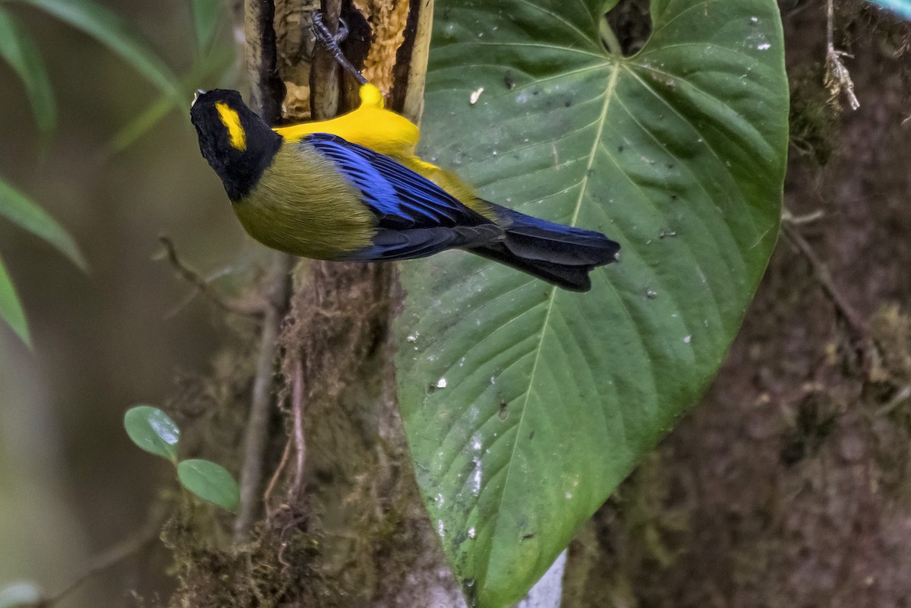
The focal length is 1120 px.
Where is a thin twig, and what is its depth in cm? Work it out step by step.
Pixel: (261, 401)
Edges: (240, 540), (283, 254)
Size in the image = sqrt((283 - 240)^2 + (540 - 254)^2) = 289 px
True size ≈ 14.1 cm
Depth = focal length * true size / size in the image = 1120 * 14.1 / 289 = 54.6 cm
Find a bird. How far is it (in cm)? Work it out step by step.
Pixel: (373, 195)
Edges: (201, 140), (613, 261)
Size in the image = sqrt((613 - 201)^2 + (261 - 140)^2) = 429 px
True size ≈ 15.9 cm
Depth = focal length * true size / size in the image = 1120 * 15.9 / 429 = 41.5 cm
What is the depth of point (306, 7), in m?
0.374
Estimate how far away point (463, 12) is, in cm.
41.2
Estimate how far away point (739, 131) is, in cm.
38.8
